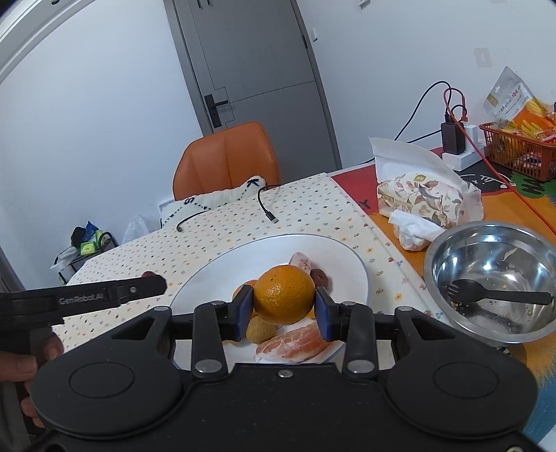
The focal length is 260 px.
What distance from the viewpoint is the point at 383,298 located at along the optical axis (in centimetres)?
23.6

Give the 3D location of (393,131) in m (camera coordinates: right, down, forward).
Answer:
(0.484, -0.438, 1.038)

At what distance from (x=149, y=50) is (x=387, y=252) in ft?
6.326

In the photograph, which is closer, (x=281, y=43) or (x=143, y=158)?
(x=281, y=43)

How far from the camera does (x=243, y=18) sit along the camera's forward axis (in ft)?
4.346

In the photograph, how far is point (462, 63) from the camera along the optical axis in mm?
494

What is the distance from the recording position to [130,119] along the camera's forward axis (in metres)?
1.471

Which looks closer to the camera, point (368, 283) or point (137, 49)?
point (368, 283)

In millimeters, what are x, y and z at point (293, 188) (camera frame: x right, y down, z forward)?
(16, -93, 587)

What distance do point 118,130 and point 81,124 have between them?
1.169 feet

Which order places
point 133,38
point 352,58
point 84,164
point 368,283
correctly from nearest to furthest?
point 368,283
point 352,58
point 133,38
point 84,164

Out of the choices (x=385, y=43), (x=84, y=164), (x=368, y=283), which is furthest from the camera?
(x=84, y=164)

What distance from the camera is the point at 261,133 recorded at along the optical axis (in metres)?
0.899

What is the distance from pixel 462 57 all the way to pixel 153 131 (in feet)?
5.866

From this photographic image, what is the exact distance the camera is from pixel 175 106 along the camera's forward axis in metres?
1.511

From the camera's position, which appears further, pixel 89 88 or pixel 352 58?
pixel 89 88

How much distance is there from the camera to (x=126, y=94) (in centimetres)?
138.4

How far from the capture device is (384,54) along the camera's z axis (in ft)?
2.723

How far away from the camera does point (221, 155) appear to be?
3.293 ft

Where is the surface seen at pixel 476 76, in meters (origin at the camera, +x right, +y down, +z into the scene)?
(0.522, -0.417, 0.470)

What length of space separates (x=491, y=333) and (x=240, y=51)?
6.140 feet

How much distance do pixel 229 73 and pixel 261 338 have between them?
1.737m

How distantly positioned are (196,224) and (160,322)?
0.517m
